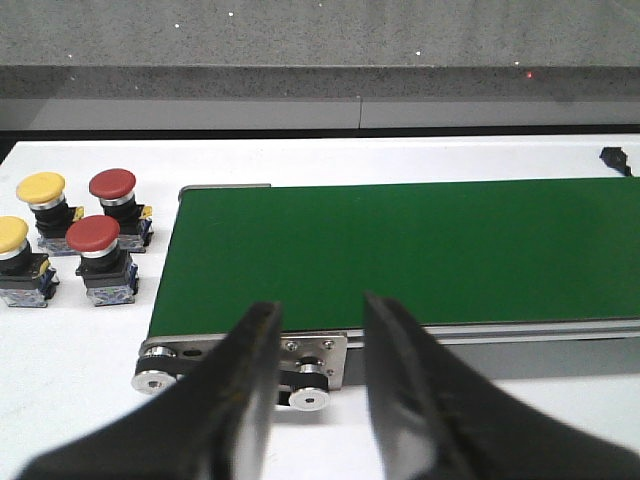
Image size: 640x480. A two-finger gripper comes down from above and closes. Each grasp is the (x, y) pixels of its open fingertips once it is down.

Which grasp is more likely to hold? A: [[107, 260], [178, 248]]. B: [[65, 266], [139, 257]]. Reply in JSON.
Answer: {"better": "B", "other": "finger_hits_object"}

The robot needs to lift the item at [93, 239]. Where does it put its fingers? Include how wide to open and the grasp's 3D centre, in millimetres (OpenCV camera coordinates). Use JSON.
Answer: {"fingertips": [[64, 271], [140, 242]], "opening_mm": 59, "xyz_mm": [-174, 31, 396]}

